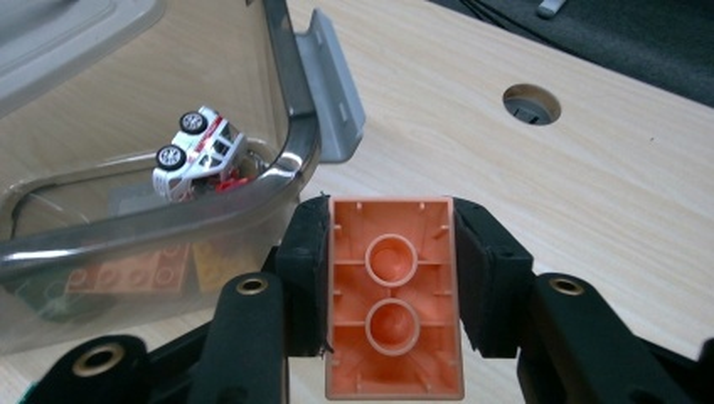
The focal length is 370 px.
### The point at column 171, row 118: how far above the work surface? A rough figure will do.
0 cm

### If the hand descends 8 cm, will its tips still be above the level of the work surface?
yep

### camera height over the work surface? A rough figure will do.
23 cm

